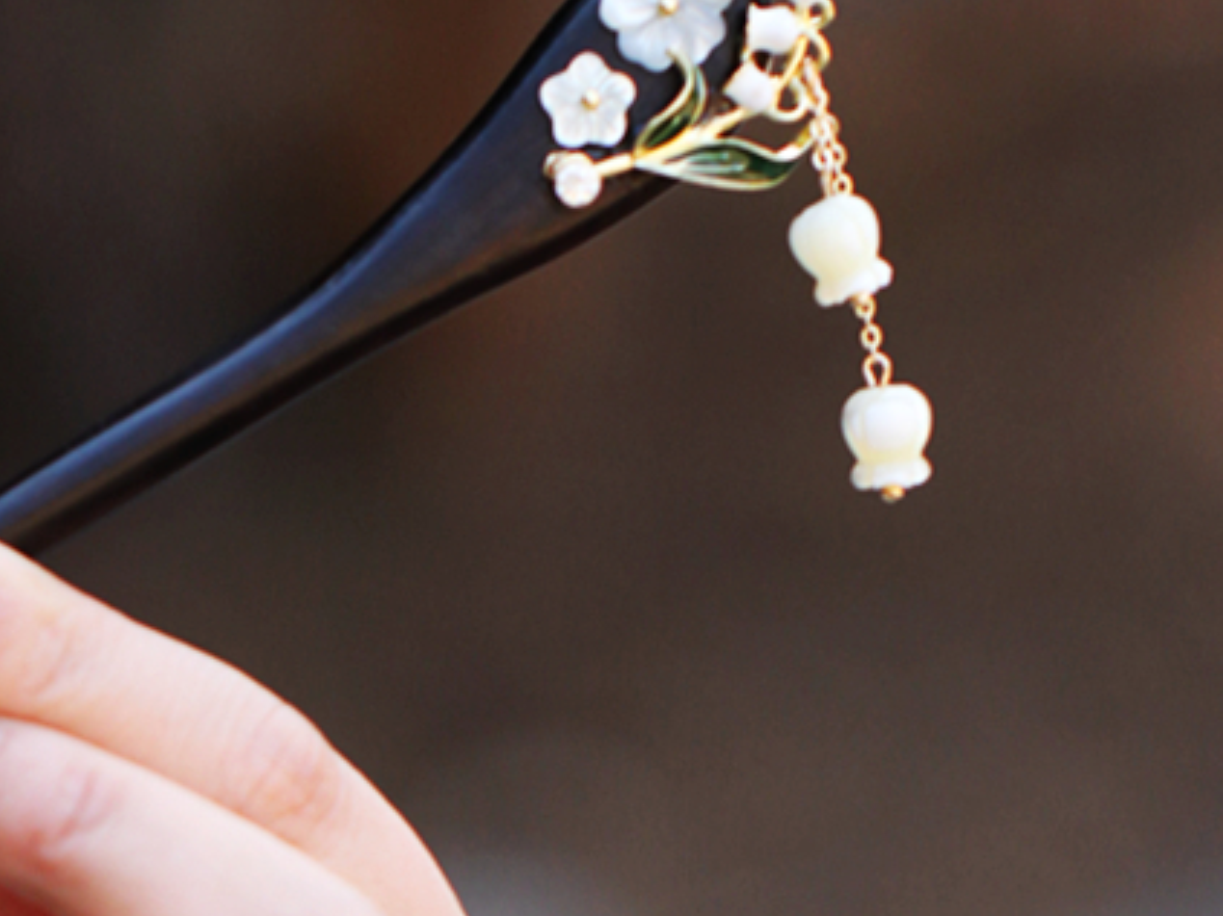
* **the gold chain maximum length:** 3.4 cm
* **the white flower @ (666,4) depth estimate:** 26.5 cm
